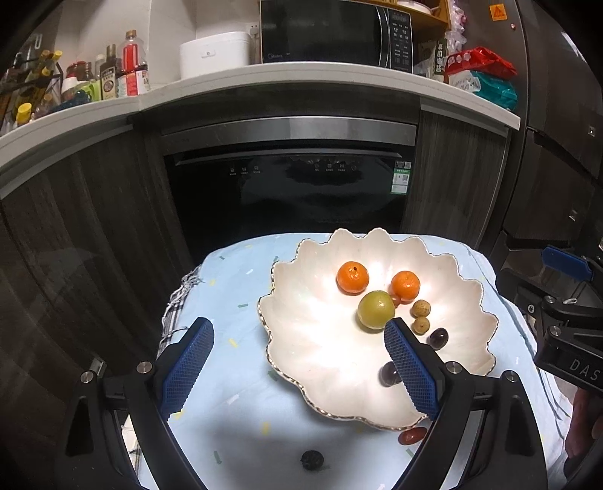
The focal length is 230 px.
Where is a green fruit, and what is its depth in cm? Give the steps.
Position in the image: (376, 310)
Edge pixels: (370, 329), (383, 290)
Size in pixels = √((383 - 370)² + (329 - 290)²) = 41 px
True size ≈ 4.9 cm
Depth = focal length × true size / size in pixels = 230 × 4.9 / 41 = 27.5 cm
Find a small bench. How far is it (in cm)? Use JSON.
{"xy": [241, 377], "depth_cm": 23.1}
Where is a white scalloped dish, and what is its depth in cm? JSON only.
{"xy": [301, 331], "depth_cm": 26.9}
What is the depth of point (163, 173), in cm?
46.4
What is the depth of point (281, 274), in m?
0.281
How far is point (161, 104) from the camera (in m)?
0.347
